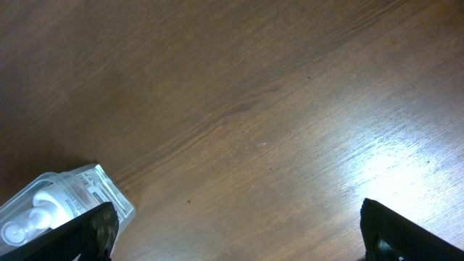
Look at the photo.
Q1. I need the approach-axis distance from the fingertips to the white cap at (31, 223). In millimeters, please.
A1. Roughly 130 millimeters.

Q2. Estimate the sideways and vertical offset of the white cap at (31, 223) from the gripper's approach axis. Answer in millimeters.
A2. It's 234 millimeters left and 143 millimeters down in the gripper's frame.

